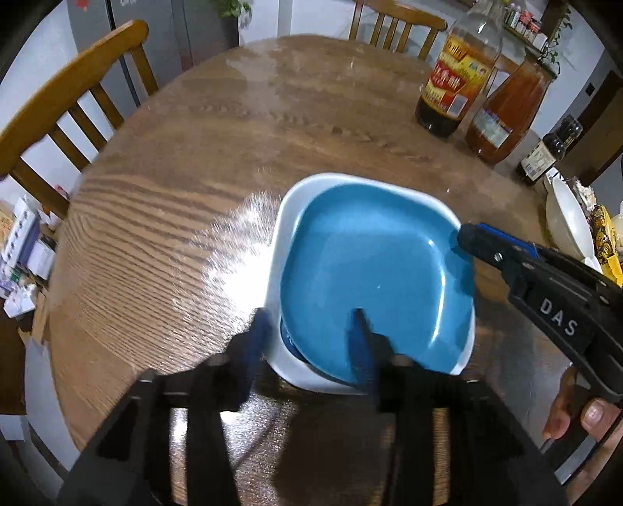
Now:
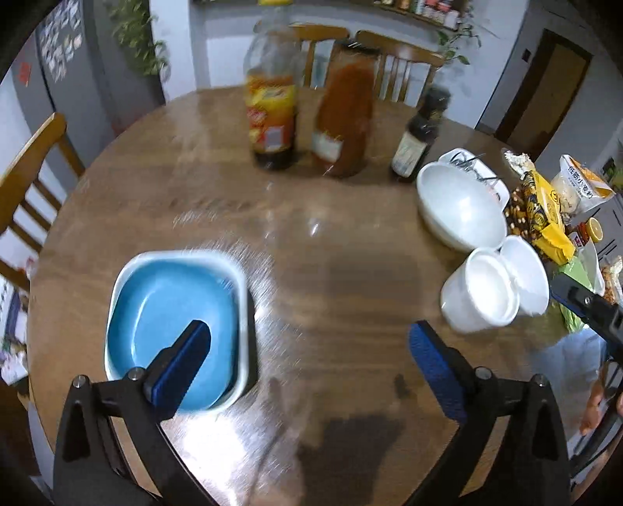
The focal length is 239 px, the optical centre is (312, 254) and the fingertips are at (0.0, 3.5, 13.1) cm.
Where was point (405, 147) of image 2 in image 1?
[539, 156]
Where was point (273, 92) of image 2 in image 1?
[476, 67]
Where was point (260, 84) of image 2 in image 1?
[467, 54]
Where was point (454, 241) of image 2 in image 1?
[573, 247]
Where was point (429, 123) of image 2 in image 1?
[562, 144]
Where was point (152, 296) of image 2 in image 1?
[349, 227]
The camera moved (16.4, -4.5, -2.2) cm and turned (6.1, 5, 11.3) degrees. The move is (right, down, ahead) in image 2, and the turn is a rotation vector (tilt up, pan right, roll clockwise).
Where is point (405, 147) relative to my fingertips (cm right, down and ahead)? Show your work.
In image 1: (539, 156)
Lens distortion: too large to triangulate
Depth by eye ≈ 27.9 cm
Right of the camera ≈ 12.4 cm
Down from the camera ≈ -14.2 cm
Offset = (right, down, depth) − fingertips = (12.4, -14.2, 27.9) − (0.0, 3.5, 13.1) = (12.4, -17.7, 14.8) cm
Between the fingers? no
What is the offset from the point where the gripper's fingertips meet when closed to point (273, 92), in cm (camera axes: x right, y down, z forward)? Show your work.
In image 1: (476, 67)
Lens distortion: too large to triangulate
Depth by eye ≈ 20.5 cm
Right of the camera ≈ -4.1 cm
Down from the camera ≈ -16.8 cm
Offset = (right, down, depth) − fingertips = (-4.1, -16.8, 20.5) − (0.0, 3.5, 13.1) = (-4.1, -20.3, 7.4) cm
Between the fingers? no
